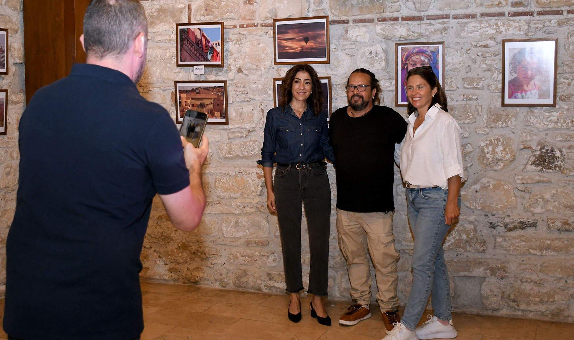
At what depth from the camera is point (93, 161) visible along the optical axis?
145 cm

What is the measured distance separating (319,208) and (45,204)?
280 cm

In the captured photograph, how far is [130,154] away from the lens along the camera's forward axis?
57.6 inches

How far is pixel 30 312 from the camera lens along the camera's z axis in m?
1.51

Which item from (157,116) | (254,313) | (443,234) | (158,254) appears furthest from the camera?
(158,254)

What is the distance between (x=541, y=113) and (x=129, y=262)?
3486mm

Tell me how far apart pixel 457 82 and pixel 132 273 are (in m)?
3.29

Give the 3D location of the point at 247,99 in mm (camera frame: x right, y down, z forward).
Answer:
(-347, -621, 4753)

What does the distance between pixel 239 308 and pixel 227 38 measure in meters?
2.34

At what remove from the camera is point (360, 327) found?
401cm

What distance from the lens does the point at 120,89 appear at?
5.05 ft

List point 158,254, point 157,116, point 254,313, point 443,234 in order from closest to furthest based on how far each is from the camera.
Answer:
point 157,116 → point 443,234 → point 254,313 → point 158,254

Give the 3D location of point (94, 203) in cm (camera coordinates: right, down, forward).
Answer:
(-53, 9, 147)

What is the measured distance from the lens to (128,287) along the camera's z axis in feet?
5.21

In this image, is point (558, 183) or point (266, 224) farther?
point (266, 224)

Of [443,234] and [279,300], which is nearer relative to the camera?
[443,234]

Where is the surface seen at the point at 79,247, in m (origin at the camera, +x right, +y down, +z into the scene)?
(-0.57, 0.22, 1.48)

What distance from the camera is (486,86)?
4140 mm

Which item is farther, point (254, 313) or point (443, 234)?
point (254, 313)

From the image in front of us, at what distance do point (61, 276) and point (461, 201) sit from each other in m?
3.17

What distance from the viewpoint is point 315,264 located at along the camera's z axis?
4.14 m

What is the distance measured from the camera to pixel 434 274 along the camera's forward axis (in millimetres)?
3793

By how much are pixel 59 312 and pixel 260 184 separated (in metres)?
3.31
